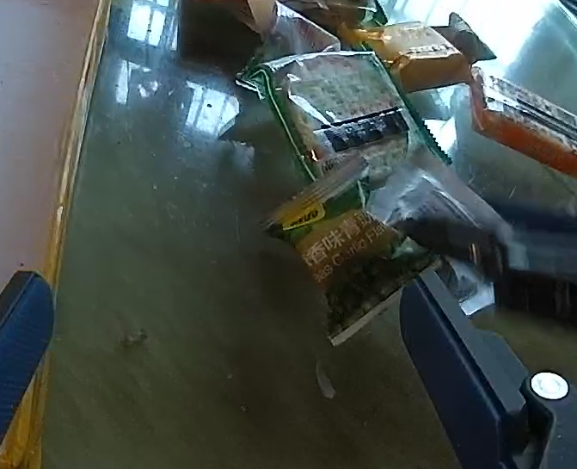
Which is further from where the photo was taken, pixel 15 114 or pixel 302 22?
pixel 302 22

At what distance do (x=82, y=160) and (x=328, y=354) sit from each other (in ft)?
0.50

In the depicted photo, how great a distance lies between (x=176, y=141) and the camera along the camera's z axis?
0.917 ft

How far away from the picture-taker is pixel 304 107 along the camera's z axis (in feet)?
0.79

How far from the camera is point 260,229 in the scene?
0.27 meters

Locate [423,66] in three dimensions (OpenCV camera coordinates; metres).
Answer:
(0.086, -0.101, 0.312)

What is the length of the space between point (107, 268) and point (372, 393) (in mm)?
133

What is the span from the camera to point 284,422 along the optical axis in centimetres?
21.6

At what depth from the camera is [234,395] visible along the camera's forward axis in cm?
21.5

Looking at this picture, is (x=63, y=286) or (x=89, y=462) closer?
(x=89, y=462)

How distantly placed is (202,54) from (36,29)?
113 millimetres

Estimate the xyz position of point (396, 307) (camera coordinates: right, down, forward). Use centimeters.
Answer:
(5.5, 3.8, 26.6)

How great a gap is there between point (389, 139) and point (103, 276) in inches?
6.05

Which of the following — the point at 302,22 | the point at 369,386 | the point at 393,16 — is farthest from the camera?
the point at 393,16

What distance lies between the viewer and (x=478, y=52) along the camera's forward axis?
0.37m

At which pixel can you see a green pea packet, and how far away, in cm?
(352, 249), 20.5 cm

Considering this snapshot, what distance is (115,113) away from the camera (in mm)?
275

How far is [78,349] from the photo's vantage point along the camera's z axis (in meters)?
0.20
